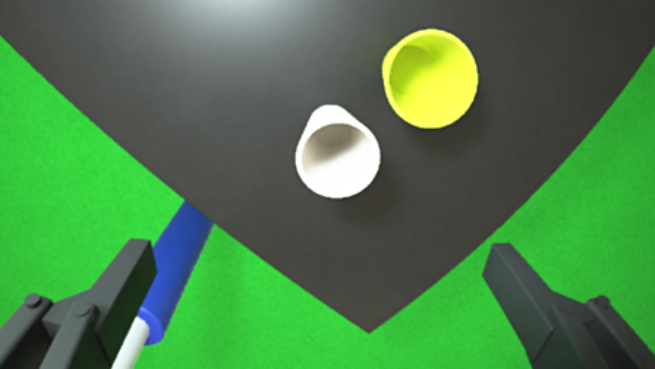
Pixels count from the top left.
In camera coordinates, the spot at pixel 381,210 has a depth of 17.2 inches.
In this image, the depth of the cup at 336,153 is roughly 14.9 inches.
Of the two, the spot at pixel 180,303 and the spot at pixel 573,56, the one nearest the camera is the spot at pixel 573,56.
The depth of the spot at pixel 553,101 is 15.4 inches.
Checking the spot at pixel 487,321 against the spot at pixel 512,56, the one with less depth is the spot at pixel 512,56.
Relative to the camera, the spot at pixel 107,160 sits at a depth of 44.4 inches.
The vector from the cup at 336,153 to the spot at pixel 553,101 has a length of 10.9 inches.
